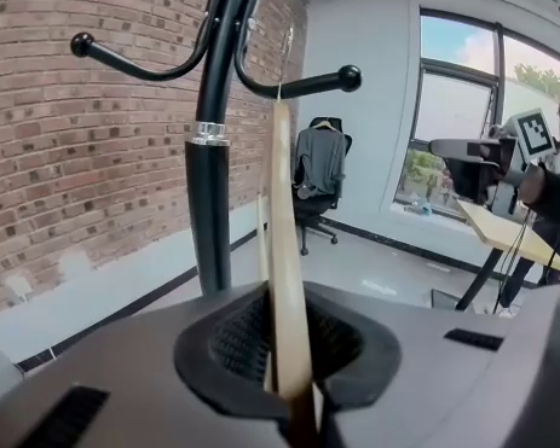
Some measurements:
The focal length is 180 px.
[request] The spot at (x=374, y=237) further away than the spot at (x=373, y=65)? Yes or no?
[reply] Yes.
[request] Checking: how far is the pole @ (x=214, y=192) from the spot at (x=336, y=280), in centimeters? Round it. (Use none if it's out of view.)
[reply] 133
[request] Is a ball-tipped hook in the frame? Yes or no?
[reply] Yes.
